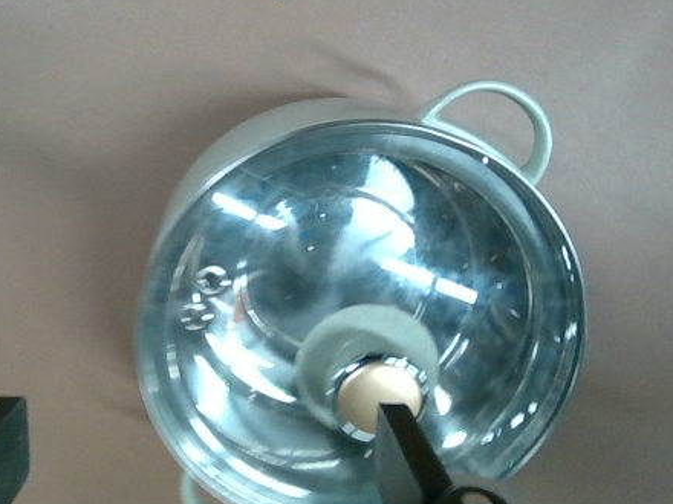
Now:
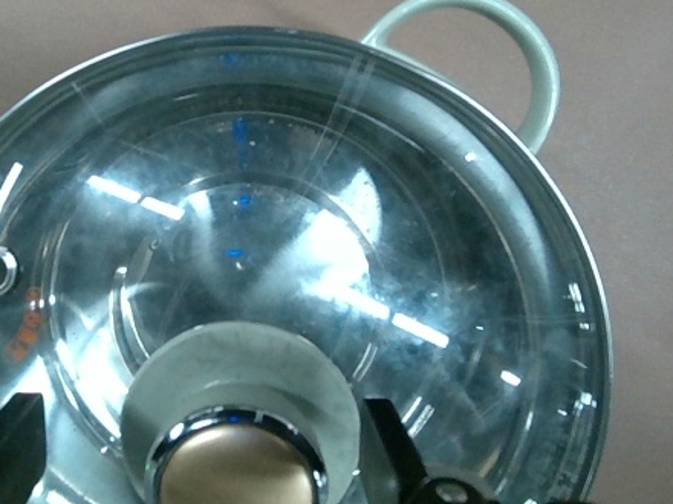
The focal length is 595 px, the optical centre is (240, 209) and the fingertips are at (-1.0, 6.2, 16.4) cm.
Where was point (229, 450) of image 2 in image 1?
[374, 379]
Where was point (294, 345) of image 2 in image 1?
[399, 316]
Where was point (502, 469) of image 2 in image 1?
[518, 379]
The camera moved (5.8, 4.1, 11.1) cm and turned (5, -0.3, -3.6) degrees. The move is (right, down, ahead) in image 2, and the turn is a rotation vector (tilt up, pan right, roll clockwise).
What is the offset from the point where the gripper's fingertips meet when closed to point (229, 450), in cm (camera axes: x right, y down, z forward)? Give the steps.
Same point in image 1: (374, 379)
Lens distortion: small
With the camera's turn undone = (374, 379) rotated by (-5, 0.3, 3.6) degrees = (368, 446)
Parallax in x = 368 - 229 = 139 px
Pixels from centre = 368 - 240 = 128 px
Depth = (focal length * move right - pixels from centre * move ahead) / parallax = (595 * 5.8 - 128 * 11.1) / 139 = (3451 - 1420.8) / 139 = 2030.2 / 139 = 14.6 cm
Right of the camera = (x - centre x) * depth / focal length = (229 - 240) * 14.6 / 595 = -0.3 cm
Down from the camera = (y - centre y) * depth / focal length = (450 - 209) * 14.6 / 595 = 5.9 cm
Offset = (right, down, depth) - fingertips = (-0.3, 5.9, 14.6) - (-1.0, 6.2, 16.4) = (0.7, -0.3, -1.8) cm
Would closing now pinch that exact spot? yes
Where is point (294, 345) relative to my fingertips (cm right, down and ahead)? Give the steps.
Same point in image 1: (399, 316)
Lens distortion: small
With the camera's turn undone = (399, 316) rotated by (-5, 0.3, 3.6) degrees = (397, 381)
Parallax in x = 397 - 294 = 103 px
Pixels from centre = 397 - 240 = 157 px
Depth = (focal length * move right - pixels from centre * move ahead) / parallax = (595 * 5.8 - 157 * 11.1) / 103 = (3451 - 1742.7) / 103 = 1708.3 / 103 = 16.6 cm
Right of the camera = (x - centre x) * depth / focal length = (294 - 240) * 16.6 / 595 = 1.5 cm
Down from the camera = (y - centre y) * depth / focal length = (345 - 209) * 16.6 / 595 = 3.8 cm
Offset = (right, down, depth) - fingertips = (1.5, 3.8, 16.6) - (-1.0, 6.2, 16.4) = (2.5, -2.4, 0.2) cm
Would closing now pinch that exact spot? no
